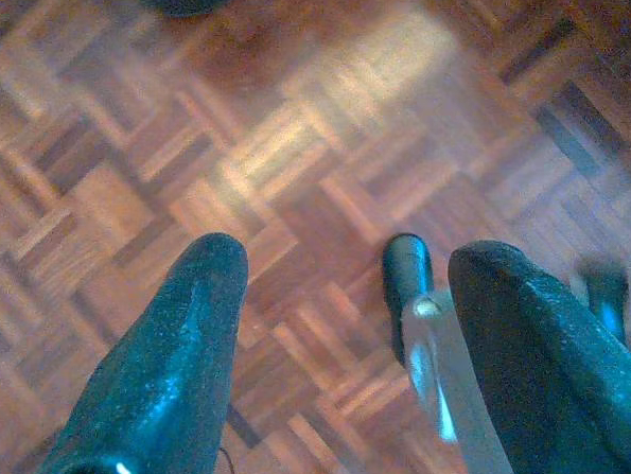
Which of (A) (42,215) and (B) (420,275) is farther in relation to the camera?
(A) (42,215)

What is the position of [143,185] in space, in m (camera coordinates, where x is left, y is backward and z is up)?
(0.274, -0.686, 0.083)

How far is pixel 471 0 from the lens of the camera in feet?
2.042

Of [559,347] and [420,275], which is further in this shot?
[420,275]

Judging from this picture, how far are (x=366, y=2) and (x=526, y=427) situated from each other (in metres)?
0.681

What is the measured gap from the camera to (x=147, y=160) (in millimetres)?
682

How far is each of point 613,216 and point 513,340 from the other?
0.681 metres

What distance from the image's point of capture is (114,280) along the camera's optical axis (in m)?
0.701

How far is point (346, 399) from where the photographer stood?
26.77 inches

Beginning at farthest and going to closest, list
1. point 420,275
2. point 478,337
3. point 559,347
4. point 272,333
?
point 272,333
point 420,275
point 478,337
point 559,347

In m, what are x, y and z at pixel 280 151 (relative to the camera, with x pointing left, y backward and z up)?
(0.054, -0.660, 0.132)

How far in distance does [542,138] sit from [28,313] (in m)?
0.862

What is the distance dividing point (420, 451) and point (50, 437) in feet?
2.019

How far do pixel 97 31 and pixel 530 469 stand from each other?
2.633 feet

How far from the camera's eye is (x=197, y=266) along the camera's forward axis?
0.268 feet

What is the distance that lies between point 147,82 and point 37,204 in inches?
10.67

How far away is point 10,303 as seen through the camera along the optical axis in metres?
0.720

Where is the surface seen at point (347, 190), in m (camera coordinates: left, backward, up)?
(-0.047, -0.654, 0.071)

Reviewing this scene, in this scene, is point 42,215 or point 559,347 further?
point 42,215

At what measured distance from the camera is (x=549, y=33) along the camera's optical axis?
0.616 metres

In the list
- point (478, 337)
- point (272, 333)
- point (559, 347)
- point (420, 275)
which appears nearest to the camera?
point (559, 347)

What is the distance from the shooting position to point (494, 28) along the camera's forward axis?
0.622m

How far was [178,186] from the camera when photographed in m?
0.680
